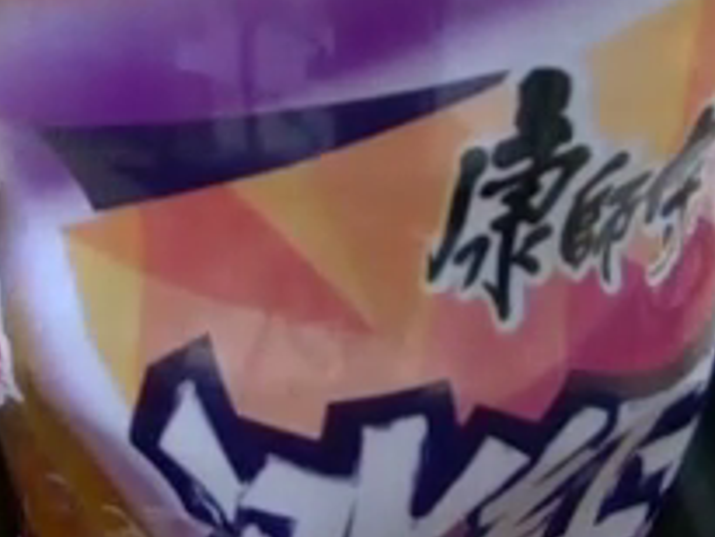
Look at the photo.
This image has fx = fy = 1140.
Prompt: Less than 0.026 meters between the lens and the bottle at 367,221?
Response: no

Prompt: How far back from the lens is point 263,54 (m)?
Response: The depth is 0.060 meters.

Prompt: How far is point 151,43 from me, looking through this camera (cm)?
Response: Point 151,43 sits about 6.0 centimeters away.

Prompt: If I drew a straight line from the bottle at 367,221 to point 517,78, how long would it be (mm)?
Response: Roughly 11 millimeters in a straight line.

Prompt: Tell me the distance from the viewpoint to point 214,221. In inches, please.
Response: I'd estimate 2.5 inches.

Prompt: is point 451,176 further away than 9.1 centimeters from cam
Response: no

